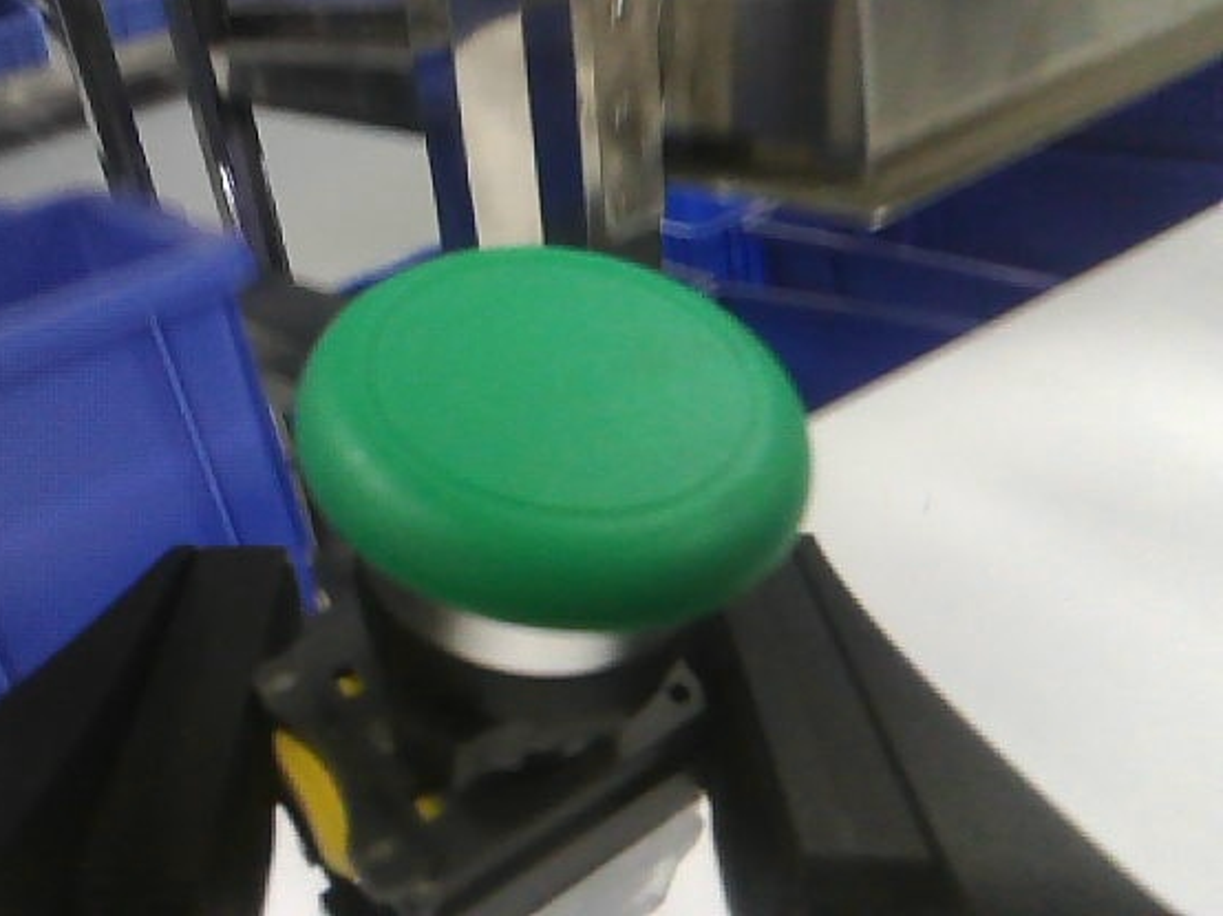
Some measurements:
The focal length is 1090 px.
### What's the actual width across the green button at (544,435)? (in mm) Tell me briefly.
Close to 37 millimetres.

